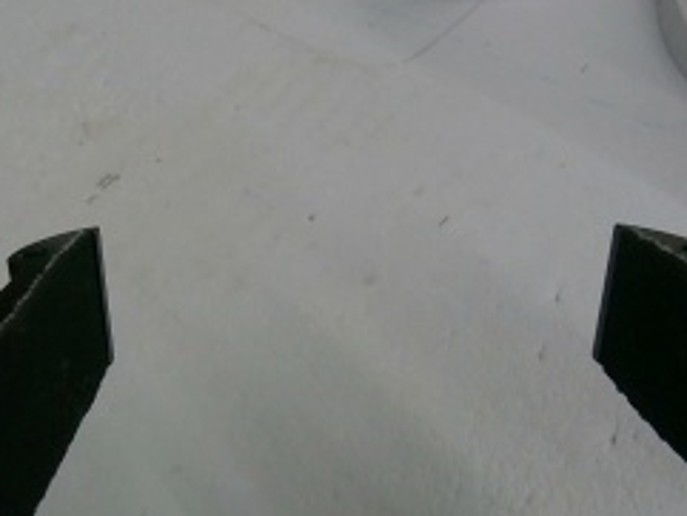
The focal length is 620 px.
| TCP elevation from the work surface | 7cm |
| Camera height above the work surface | 17cm |
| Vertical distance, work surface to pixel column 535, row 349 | 0cm |
